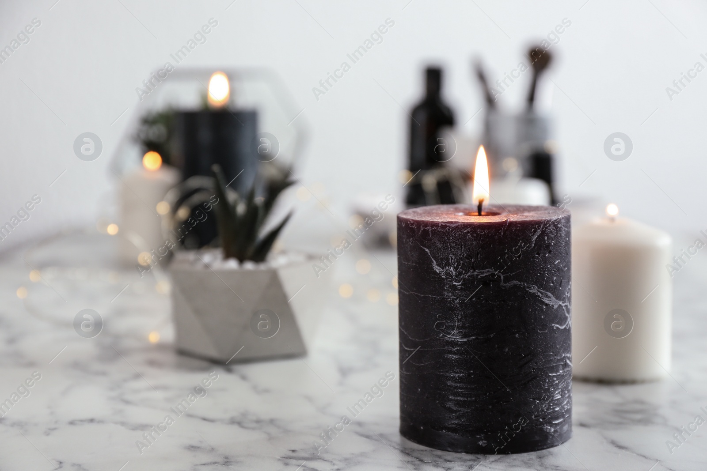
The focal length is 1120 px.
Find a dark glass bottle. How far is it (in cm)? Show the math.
Pixel: (428, 142)
Edge pixels: (426, 204), (433, 67)
Span in pixels = √((433 - 426)² + (204 - 67)²) = 137 px
Real span ≈ 12.0 cm
Depth = focal length × real span / span in pixels = 1120 × 12.0 / 137 = 98.1 cm
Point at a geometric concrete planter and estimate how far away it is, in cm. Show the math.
Pixel: (244, 307)
Edge pixels: (172, 303), (320, 310)
Span in pixels = √((320 - 172)² + (310 - 303)²) = 148 px
Real span ≈ 8.9 cm
Depth = focal length × real span / span in pixels = 1120 × 8.9 / 148 = 67.4 cm
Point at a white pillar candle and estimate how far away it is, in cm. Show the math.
Pixel: (621, 300)
Edge pixels: (614, 205), (623, 381)
Span in pixels = √((623 - 614)² + (381 - 205)²) = 176 px
Real span ≈ 9.8 cm
Depth = focal length × real span / span in pixels = 1120 × 9.8 / 176 = 62.4 cm
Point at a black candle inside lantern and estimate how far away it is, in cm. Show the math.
Pixel: (218, 148)
Edge pixels: (208, 243), (225, 75)
Span in pixels = √((225 - 208)² + (243 - 75)²) = 169 px
Real span ≈ 13.1 cm
Depth = focal length × real span / span in pixels = 1120 × 13.1 / 169 = 86.8 cm
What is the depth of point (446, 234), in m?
0.540
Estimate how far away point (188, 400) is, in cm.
62.3
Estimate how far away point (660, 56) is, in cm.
119.0
